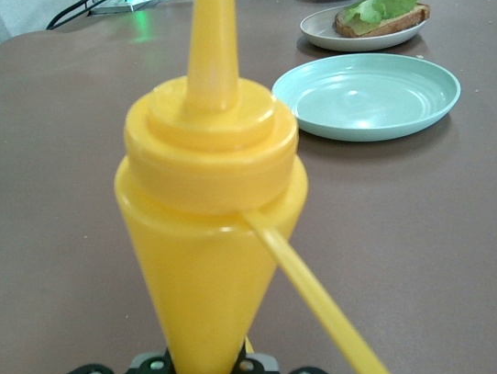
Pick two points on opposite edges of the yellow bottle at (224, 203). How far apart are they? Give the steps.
Actual size ≈ 4.1 cm
Edge pixels: (129, 232), (305, 179)
Apparent size = sqrt((305 - 129)^2 + (232 - 179)^2) = 184 px
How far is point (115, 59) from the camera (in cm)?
67.3
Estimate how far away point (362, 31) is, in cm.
54.1
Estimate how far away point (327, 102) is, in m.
0.421
